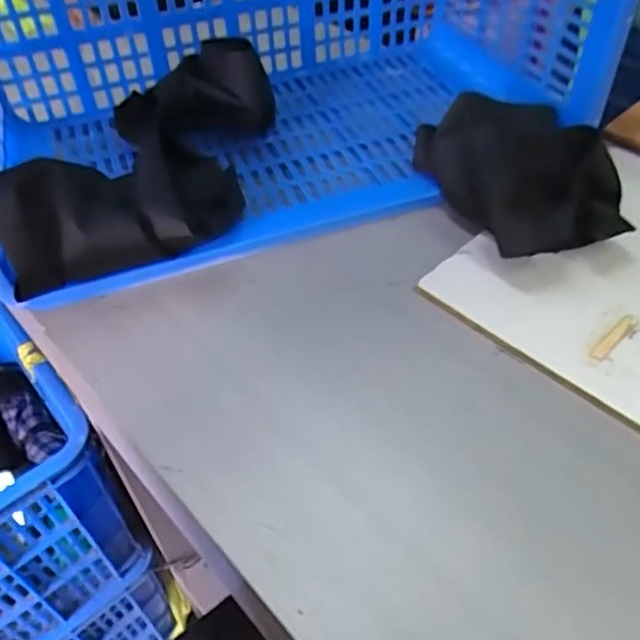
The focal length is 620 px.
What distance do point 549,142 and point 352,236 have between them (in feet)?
0.661

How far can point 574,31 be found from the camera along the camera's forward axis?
0.633m

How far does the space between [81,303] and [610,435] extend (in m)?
0.450

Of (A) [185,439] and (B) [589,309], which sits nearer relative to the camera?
(A) [185,439]

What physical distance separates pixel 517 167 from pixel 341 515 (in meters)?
0.356

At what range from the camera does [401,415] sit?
0.482 metres

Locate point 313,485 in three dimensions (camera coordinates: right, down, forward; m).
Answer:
(-0.005, 0.118, 0.446)

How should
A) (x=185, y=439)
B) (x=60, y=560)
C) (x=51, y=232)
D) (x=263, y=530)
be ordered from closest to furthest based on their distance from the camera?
(x=263, y=530)
(x=185, y=439)
(x=51, y=232)
(x=60, y=560)

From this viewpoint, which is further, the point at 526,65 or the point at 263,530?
the point at 526,65

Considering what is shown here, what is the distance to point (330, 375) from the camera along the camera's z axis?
1.652 feet

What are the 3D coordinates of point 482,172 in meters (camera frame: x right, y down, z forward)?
(0.156, -0.141, 0.600)

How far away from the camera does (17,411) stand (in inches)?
34.58

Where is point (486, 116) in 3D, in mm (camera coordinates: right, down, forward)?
(164, -200, 615)

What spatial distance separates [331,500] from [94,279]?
0.949ft

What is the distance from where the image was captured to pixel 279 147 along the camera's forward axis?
0.694 meters

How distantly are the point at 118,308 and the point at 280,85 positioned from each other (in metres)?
0.393

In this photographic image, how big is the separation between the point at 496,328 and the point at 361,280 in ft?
0.410

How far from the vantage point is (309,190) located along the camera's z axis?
65.0 centimetres

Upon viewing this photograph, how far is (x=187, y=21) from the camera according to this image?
73.6 centimetres

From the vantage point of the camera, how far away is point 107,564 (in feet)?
2.578

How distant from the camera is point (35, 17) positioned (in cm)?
66.1

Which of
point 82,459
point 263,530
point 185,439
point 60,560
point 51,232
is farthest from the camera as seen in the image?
point 60,560

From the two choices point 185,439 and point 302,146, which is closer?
point 185,439
